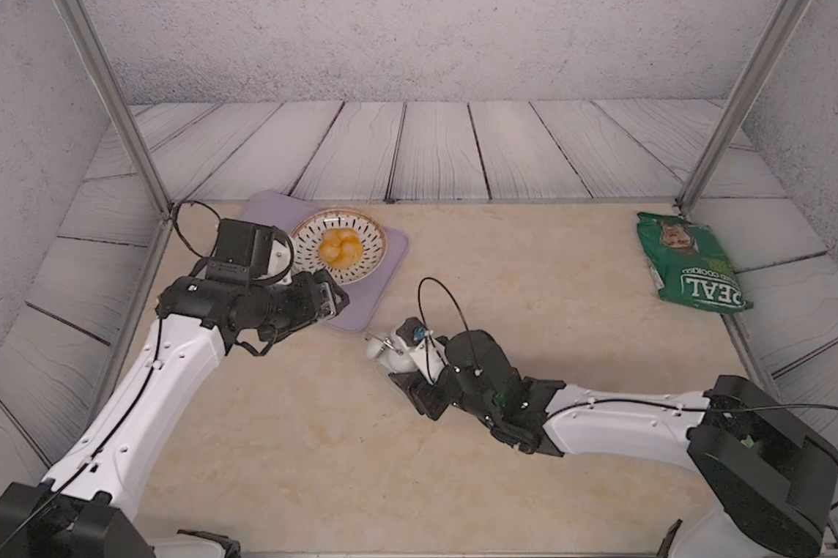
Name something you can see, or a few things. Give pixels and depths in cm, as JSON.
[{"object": "green snack bag", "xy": [691, 266], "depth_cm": 106.0}]
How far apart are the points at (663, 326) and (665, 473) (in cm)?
28.2
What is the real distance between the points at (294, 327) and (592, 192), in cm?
82.7
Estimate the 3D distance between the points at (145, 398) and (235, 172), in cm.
80.1
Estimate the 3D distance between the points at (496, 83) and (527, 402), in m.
0.63
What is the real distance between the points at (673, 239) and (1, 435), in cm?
122.0
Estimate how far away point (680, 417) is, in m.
0.50
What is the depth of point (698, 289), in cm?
103.2
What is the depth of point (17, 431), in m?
0.80
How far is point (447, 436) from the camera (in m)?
0.90
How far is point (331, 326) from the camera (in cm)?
100.3
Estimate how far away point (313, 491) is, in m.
0.84
